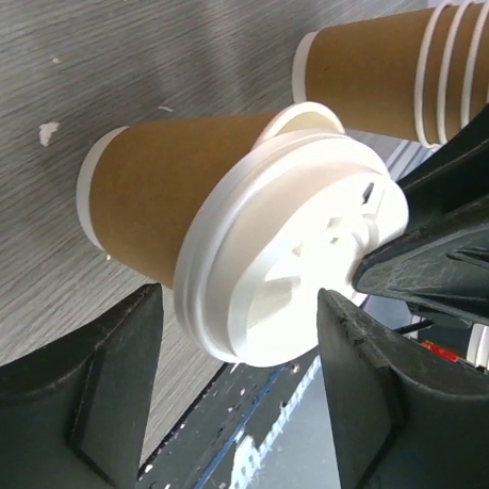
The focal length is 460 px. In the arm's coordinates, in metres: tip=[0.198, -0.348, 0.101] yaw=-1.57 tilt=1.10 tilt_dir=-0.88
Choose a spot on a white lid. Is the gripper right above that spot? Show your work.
White lid: pixel (291, 221)
Going straight down, the gripper lands at: (238, 295)
Offset right in the image: about -0.005 m, after correcting for the viewing angle (in raw pixels, the point is right of the landing spot)
Offset up in the image: about 0.029 m
Image right, in the arm's axes = (cos(yaw), sin(yaw)) = (cos(-1.57), sin(-1.57)) = (0.001, -1.000)
Image up, in the arm's axes = (-sin(yaw), cos(yaw)) = (1.000, 0.001)
Move = offset right * image right + offset up * image up = -0.005 * (0.001, -1.000) + 0.029 * (1.000, 0.001) = (0.029, 0.005) m
New position = tip + move = (0.198, -0.348) + (0.029, 0.005) = (0.227, -0.343) m
Length of the move = sqrt(0.029^2 + 0.005^2) = 0.029 m
Lined up (within 0.02 m)? 0.029 >= 0.02, so no
